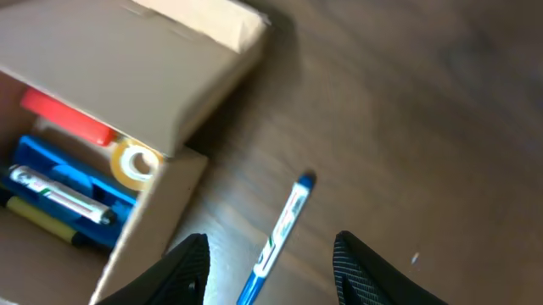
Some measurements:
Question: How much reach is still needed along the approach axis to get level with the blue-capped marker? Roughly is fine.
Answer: about 145 mm

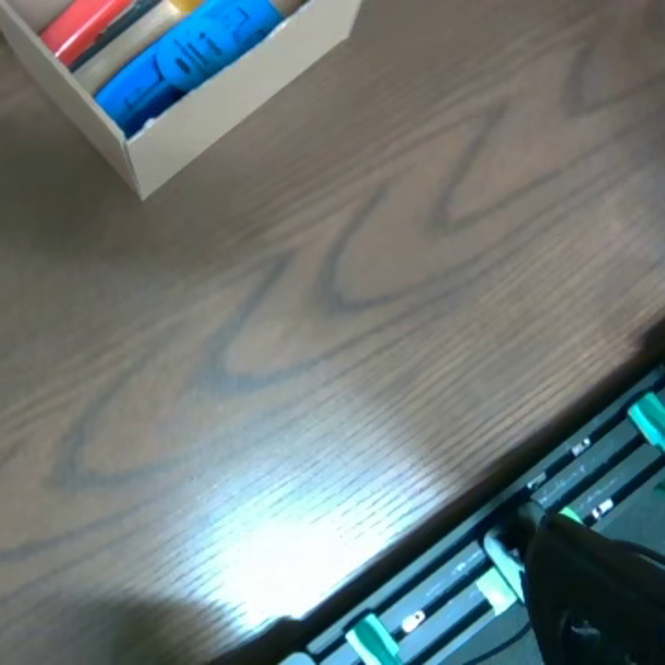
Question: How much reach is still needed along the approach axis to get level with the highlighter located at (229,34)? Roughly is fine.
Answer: about 369 mm

